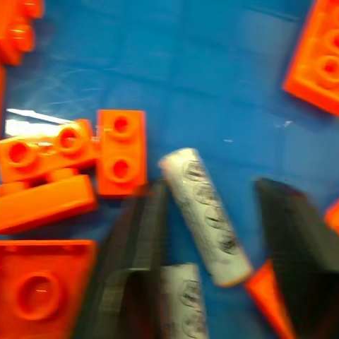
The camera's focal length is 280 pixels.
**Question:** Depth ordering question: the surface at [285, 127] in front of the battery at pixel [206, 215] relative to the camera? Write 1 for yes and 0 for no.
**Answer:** 0

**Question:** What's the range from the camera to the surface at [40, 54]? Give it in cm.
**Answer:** 11.6 centimeters.

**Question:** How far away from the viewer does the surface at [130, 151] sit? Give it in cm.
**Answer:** 10.4 centimeters.

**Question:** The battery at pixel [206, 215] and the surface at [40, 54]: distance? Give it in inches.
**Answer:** 3.7 inches.

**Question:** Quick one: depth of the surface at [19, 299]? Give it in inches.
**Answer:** 3.2 inches.

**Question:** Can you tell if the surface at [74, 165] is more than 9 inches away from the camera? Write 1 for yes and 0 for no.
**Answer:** 0

